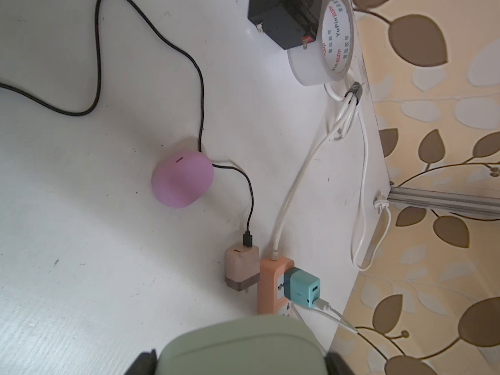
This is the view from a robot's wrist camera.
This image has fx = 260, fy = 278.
<question>When the pink pod is spotted after the orange power strip during a straight side-to-side glance across the photo, toward which side, right or left, is the glance moving?</question>
<answer>left</answer>
<question>A speaker who always confuses left and right asks for 'the left one' of the teal charger at pixel (301, 288) and the pink pod in this picture. Which do they actually want, the teal charger at pixel (301, 288) or the pink pod?</question>
<answer>the teal charger</answer>
<question>If paint floods the photo upward from the bottom, does the beige charger at pixel (241, 269) stay clear of it longer than the pink pod?</question>
<answer>no</answer>
<question>Suppose a depth-based mist overlay is applied to the picture. Which of the pink pod or the teal charger at pixel (301, 288) would be hidden less by the mist?</question>
<answer>the pink pod</answer>
